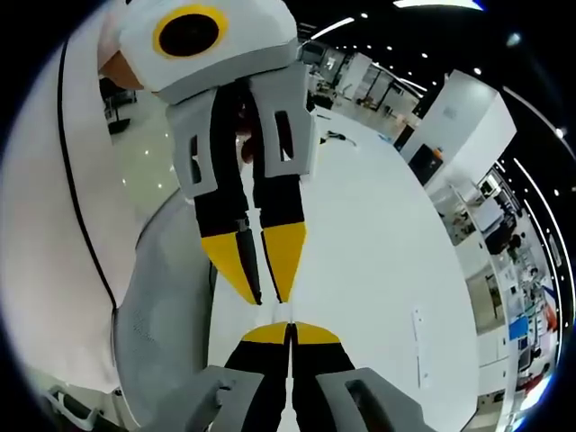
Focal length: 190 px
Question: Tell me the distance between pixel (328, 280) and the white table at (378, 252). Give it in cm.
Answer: My estimate is 23.2 centimeters.

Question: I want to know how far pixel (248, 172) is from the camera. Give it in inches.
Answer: Depth: 23.2 inches.

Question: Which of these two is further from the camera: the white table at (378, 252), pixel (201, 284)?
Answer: Farther: the white table at (378, 252)

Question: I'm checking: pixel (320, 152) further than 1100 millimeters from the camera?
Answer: no

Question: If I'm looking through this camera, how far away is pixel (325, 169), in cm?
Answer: The camera is 74.7 centimeters from pixel (325, 169).

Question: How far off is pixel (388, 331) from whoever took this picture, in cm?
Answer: That's 41.1 centimeters.

